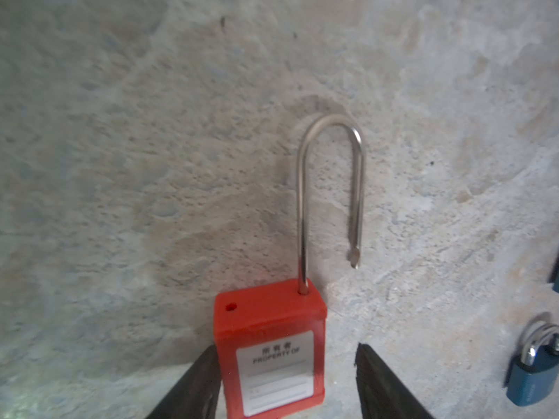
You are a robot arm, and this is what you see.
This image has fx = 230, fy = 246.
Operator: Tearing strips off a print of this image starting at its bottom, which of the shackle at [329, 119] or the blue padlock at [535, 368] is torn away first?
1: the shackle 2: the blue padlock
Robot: 2
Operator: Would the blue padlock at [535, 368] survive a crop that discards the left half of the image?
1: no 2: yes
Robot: 2
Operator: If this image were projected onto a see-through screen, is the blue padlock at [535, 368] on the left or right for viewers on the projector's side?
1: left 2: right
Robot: 2
